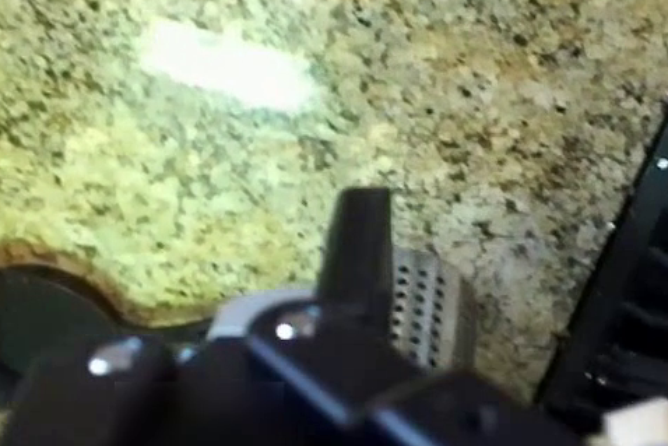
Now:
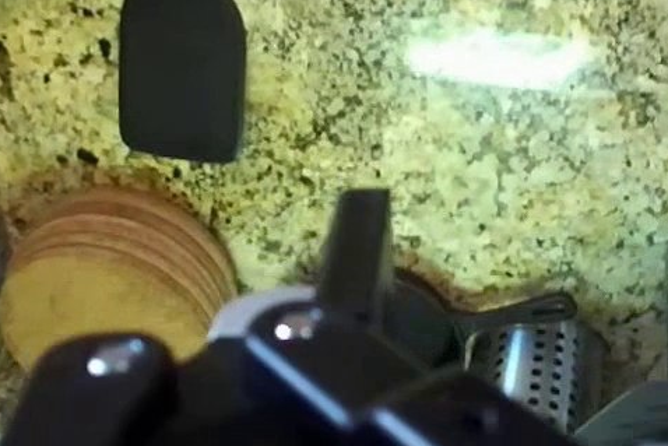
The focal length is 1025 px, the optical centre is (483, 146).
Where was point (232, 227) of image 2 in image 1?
out of view
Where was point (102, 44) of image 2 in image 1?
out of view
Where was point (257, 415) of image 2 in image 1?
on the gripper
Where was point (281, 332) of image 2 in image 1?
on the gripper
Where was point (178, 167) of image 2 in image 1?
out of view
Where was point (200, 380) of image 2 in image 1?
on the gripper
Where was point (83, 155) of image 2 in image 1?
out of view
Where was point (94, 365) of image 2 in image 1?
on the gripper
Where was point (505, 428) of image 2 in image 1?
on the gripper
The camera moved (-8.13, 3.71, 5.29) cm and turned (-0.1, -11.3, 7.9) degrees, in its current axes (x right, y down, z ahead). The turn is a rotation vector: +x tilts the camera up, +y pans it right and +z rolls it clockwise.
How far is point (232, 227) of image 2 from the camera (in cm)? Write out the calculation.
In image 1: out of view, so can't triangulate
Depth by eye: about 84.2 cm
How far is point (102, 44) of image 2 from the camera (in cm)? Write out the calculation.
In image 1: out of view, so can't triangulate
Depth by eye: about 76.4 cm
